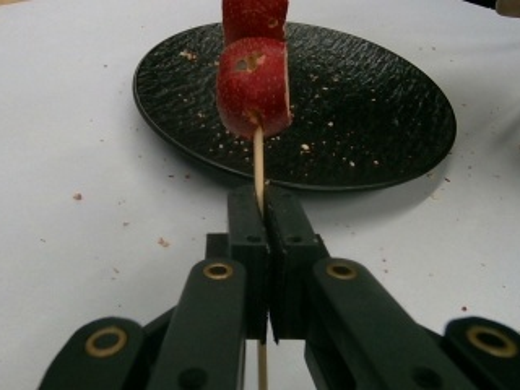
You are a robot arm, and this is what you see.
If the photo were rotated a quarter turn counterclockwise, would the round black slate plate @ (369, 134) end up nearer the bottom or top?

top

Would the round black slate plate @ (369, 134) be left of centre in a horizontally flipped copy of this image?

yes

